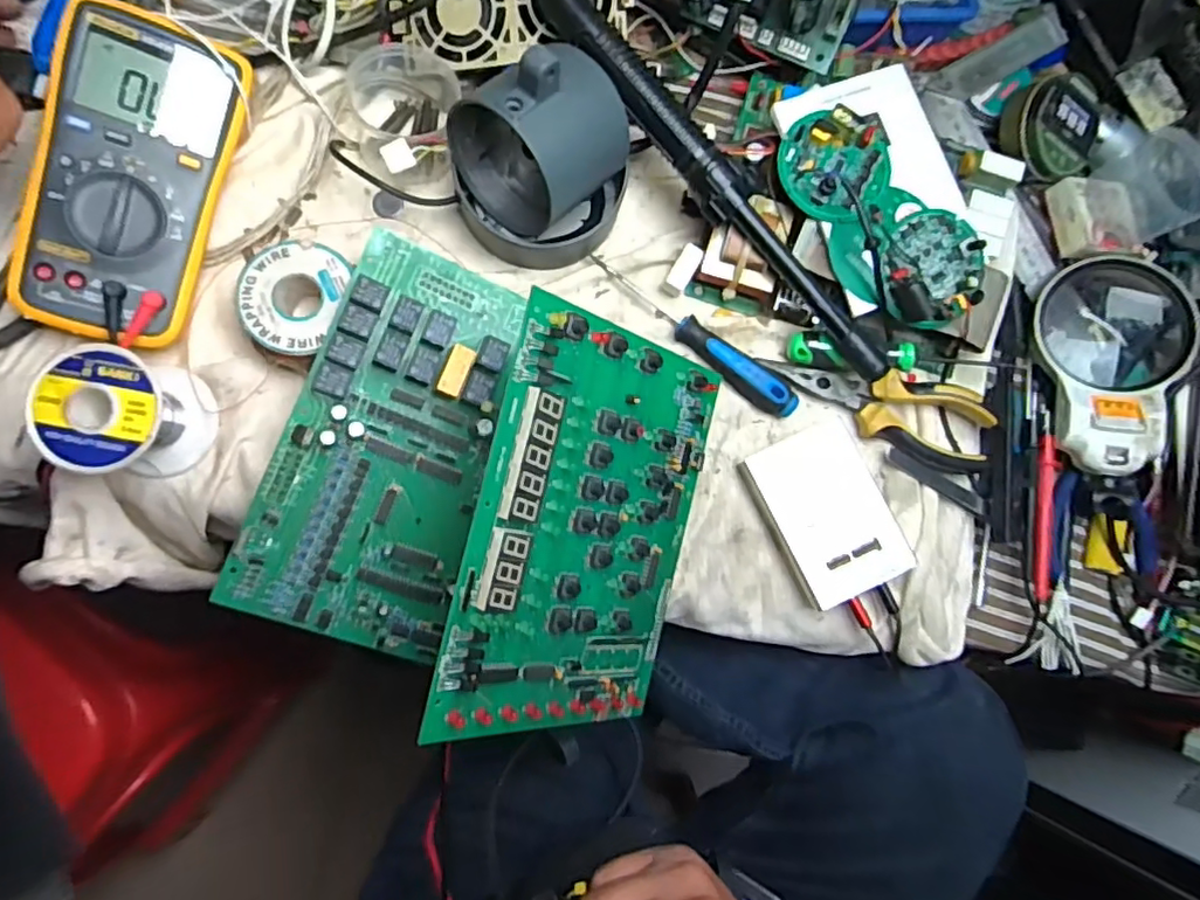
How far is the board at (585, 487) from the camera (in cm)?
37.5
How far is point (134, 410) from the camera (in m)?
0.347
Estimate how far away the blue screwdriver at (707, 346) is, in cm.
45.2
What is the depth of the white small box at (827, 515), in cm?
44.1
